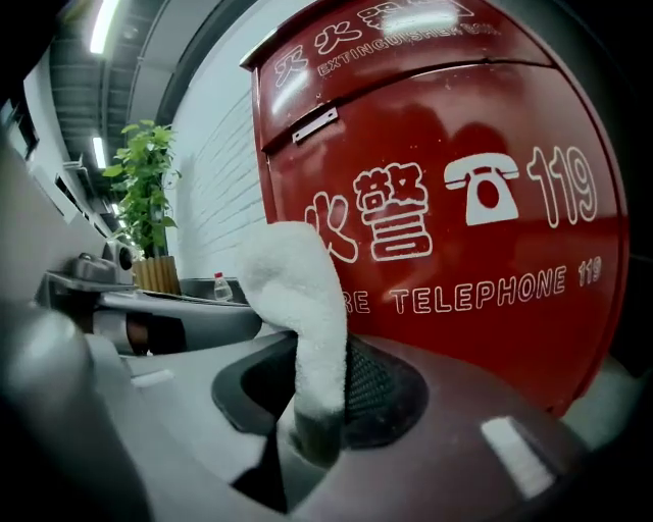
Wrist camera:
viewer distance to the surface at (358,352) (cm):
7.0
real distance the surface at (372,235) to the surface at (439,349) (cm):
9.3
depth reading for the surface at (345,347) (cm):
8.0
the surface at (421,262) camera range (cm):
8.4
